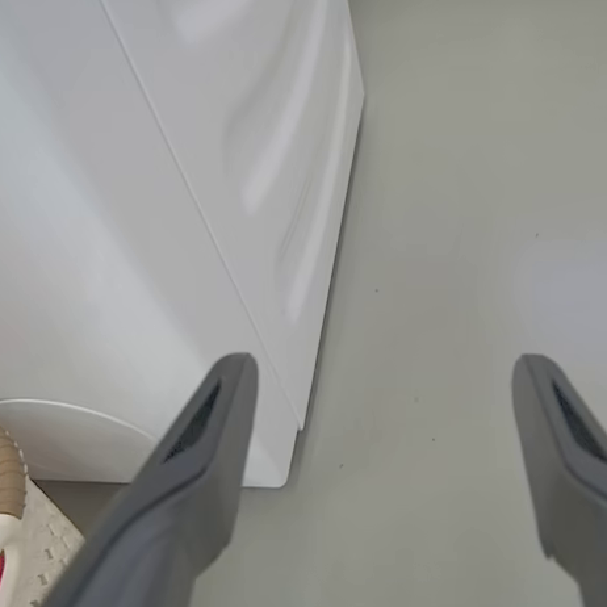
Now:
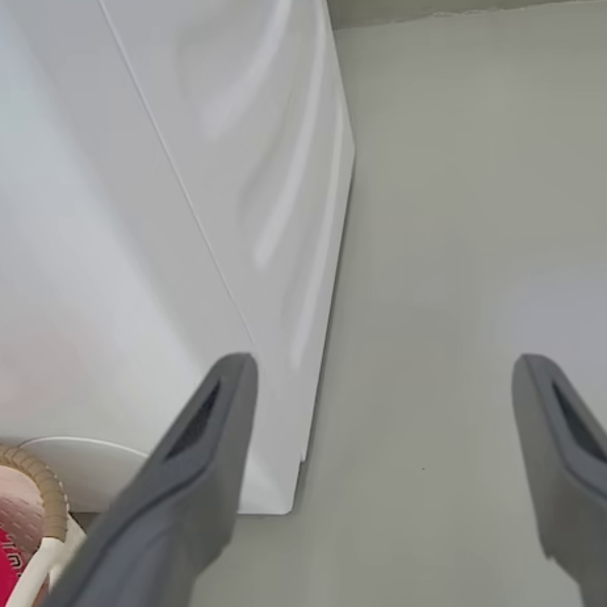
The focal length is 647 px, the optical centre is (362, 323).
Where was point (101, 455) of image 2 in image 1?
[68, 419]
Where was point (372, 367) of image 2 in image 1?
[378, 329]
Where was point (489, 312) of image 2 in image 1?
[508, 270]
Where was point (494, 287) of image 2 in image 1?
[514, 243]
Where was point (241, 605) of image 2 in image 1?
[229, 586]
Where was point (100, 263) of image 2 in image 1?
[42, 190]
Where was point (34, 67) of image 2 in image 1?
out of view
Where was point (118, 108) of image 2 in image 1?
out of view
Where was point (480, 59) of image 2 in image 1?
out of view
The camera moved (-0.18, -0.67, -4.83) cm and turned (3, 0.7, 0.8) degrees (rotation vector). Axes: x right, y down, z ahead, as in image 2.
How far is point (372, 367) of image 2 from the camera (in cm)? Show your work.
In image 1: (378, 329)
Lens distortion: small
With the camera's turn undone = (378, 329) rotated by (-3, -0.7, -0.8) degrees = (370, 363)
Disparity in y = 363 - 367 = -4 px, too small to triangulate
Estimated depth ~ 54.2 cm
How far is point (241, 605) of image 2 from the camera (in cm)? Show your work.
In image 1: (229, 586)
Lens distortion: small
With the camera's turn undone = (229, 586) rotated by (-3, -0.7, -0.8) degrees = (222, 629)
Disparity in y = 629 - 605 = 24 px
Pixels from centre = 629 - 323 = 306 px
Depth = (focal length * move down - pixels from centre * move ahead) / disparity = (647 * (-0.67) - 306 * (-4.83)) / 24 = (-433.49 - (-1477.98)) / 24 = 1044.49 / 24 = 43.5 cm
